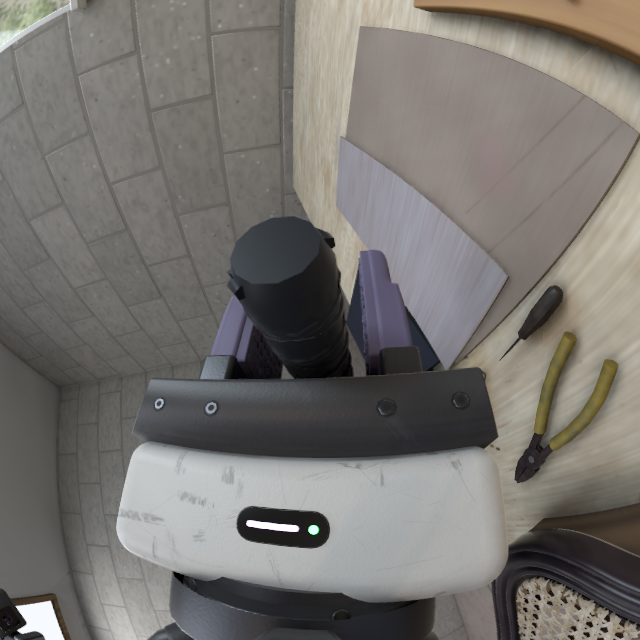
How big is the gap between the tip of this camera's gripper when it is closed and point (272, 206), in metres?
1.119

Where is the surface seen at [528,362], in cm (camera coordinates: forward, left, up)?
(21.3, -19.3, -3.9)

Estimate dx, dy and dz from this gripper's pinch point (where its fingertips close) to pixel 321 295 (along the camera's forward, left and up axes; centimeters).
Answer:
(-7.7, 0.0, -1.1)

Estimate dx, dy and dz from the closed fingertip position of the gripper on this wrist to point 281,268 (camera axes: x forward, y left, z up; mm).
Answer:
(-81, 7, -6)

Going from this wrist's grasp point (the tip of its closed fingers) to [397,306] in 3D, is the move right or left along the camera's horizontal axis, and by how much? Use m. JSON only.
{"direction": "right", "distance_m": 0.025}

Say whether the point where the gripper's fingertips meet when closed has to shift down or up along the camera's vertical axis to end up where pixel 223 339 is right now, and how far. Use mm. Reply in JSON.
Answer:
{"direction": "down", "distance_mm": 22}

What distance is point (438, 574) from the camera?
3.4cm

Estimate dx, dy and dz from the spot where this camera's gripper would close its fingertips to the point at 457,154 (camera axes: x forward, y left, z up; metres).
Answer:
(0.102, -0.139, 0.153)

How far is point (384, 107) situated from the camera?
1.046 feet

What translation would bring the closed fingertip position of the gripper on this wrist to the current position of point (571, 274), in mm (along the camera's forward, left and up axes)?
(23, -189, 19)

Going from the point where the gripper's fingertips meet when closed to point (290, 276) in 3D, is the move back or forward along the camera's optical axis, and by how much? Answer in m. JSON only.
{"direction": "back", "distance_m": 0.083}

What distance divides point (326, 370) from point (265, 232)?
4.5 centimetres

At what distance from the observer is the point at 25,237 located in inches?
28.40

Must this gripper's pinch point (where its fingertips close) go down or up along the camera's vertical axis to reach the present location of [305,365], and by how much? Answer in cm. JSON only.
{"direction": "down", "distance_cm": 2.7}

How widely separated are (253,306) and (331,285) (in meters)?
0.016

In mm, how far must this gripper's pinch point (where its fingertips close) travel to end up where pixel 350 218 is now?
458

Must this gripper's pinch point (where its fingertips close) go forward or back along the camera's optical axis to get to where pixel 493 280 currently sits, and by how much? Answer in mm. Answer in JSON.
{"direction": "forward", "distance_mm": 103}

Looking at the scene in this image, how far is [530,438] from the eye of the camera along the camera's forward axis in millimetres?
213

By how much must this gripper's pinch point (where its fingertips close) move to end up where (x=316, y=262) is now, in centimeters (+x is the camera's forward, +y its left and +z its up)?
(-8.1, 0.1, -0.5)

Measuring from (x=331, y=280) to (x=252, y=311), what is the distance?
17 mm
